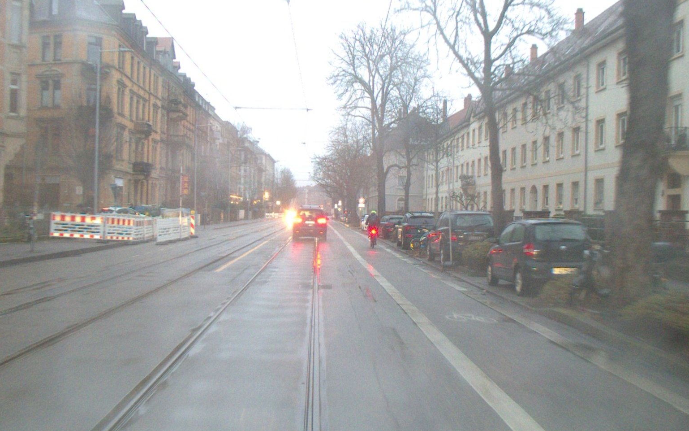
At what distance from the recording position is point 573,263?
14.6 meters

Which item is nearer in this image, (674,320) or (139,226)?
(674,320)

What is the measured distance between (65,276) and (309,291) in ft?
61.8

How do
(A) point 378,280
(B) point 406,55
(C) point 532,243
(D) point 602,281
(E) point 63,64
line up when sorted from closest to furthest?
(D) point 602,281, (C) point 532,243, (A) point 378,280, (B) point 406,55, (E) point 63,64

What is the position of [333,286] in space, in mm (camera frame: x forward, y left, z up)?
(15315, 230, -1424)

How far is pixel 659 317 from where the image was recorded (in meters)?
8.95

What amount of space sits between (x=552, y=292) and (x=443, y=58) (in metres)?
8.62

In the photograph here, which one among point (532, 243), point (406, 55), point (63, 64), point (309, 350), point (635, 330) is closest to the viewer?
point (309, 350)

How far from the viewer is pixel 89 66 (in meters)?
57.3

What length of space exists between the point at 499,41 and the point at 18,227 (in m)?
20.7

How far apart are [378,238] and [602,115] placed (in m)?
14.2

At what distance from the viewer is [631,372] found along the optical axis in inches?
309

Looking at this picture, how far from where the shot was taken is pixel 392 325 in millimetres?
10278

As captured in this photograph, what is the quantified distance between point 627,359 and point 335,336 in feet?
12.1

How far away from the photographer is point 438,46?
23.7m

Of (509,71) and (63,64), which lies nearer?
(509,71)

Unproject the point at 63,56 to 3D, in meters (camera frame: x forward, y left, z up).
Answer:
(57.24, 22.52, 12.11)

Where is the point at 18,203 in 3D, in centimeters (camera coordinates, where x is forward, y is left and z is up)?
(2913, 1326, 47)

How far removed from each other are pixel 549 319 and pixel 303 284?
538 centimetres

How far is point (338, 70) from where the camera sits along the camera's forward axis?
1989 inches

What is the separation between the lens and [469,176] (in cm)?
7184

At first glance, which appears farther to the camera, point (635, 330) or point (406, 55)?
point (406, 55)

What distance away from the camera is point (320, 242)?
125 feet
